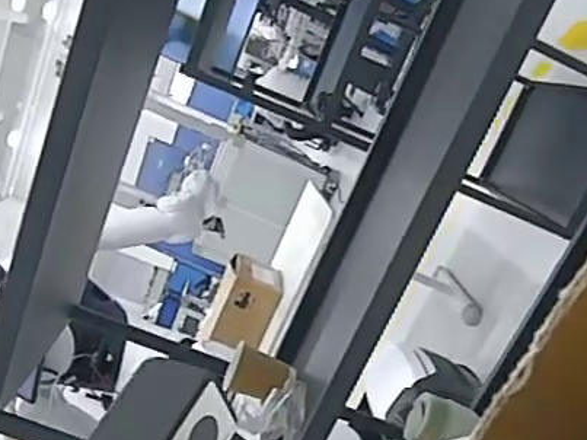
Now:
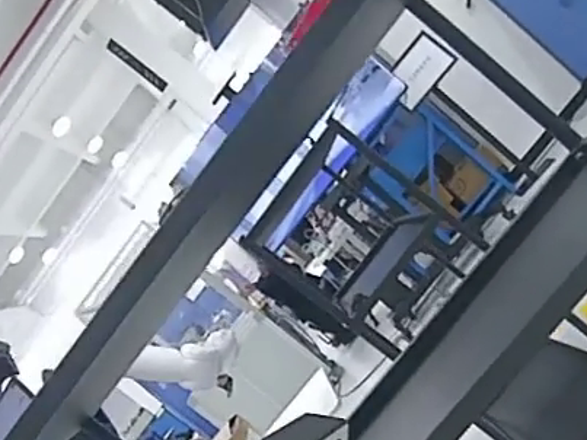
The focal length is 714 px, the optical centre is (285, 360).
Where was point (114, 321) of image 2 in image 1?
[46, 211]
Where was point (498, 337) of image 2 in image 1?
[463, 98]
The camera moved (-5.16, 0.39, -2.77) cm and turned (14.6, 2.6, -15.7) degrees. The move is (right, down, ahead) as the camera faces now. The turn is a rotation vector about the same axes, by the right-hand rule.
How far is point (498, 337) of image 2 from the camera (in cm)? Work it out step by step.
In image 1: (463, 98)
Lens distortion: too large to triangulate
Depth by eye ~ 73.0 cm
